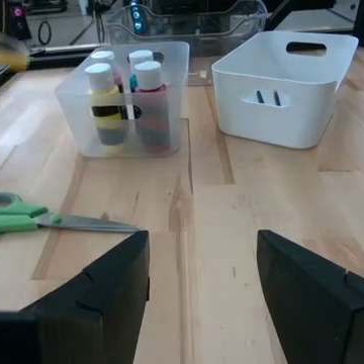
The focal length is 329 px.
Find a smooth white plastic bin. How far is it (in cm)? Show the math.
Position in the image: (284, 90)
Edges: (213, 85), (335, 92)
Apparent size = √((335 − 213)² + (92 − 85)²) = 122 px
True size ≈ 12.9 cm
Depth = focal length × true size / apparent size = 329 × 12.9 / 122 = 34.8 cm
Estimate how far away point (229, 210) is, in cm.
30.4
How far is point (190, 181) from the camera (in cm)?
34.5
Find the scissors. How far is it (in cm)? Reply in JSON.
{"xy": [14, 218], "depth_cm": 30.5}
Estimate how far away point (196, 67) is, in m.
0.627
